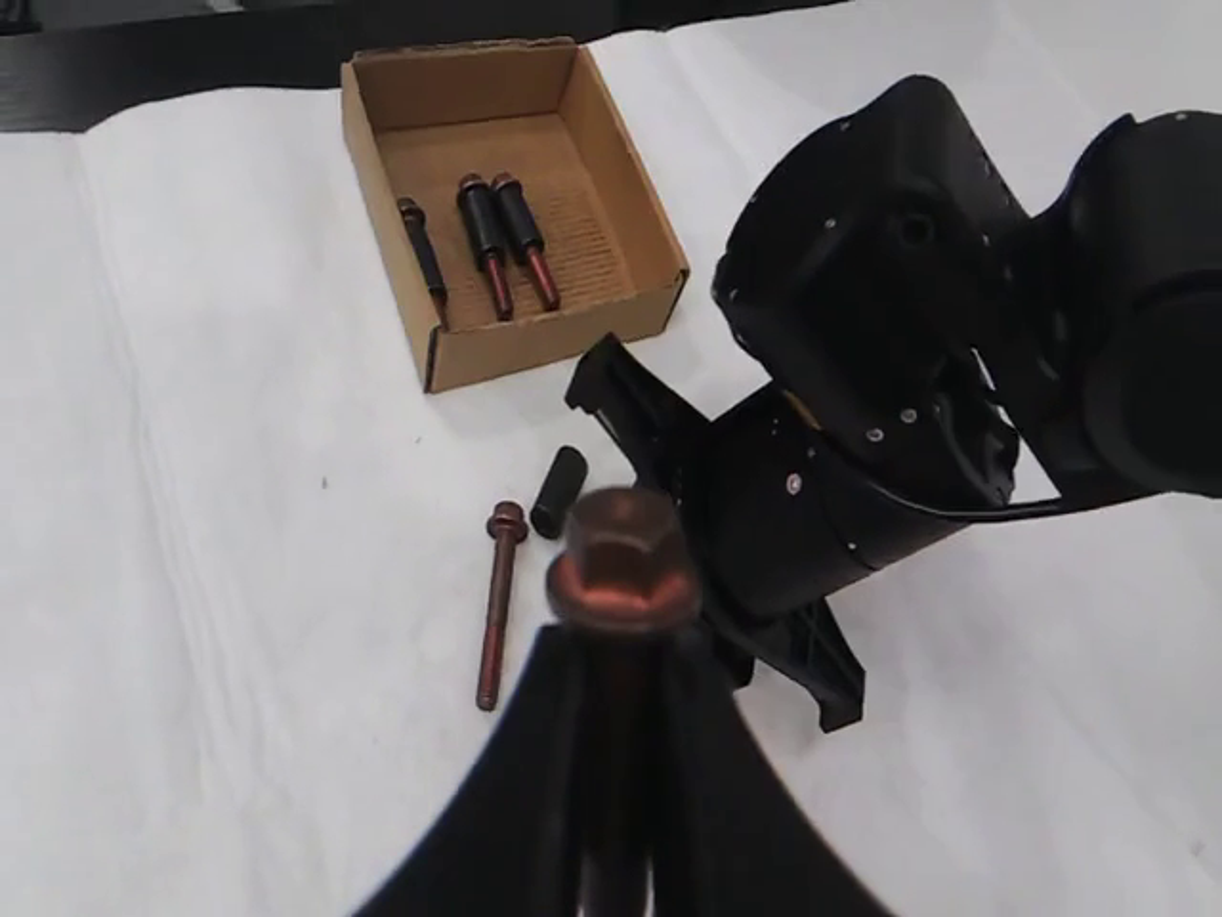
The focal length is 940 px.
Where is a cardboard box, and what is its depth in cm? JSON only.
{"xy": [552, 339], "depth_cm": 40.8}
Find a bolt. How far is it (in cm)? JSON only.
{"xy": [617, 556], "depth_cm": 10.0}
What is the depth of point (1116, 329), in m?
0.19
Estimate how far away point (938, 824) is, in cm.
35.3
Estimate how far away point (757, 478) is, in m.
0.28
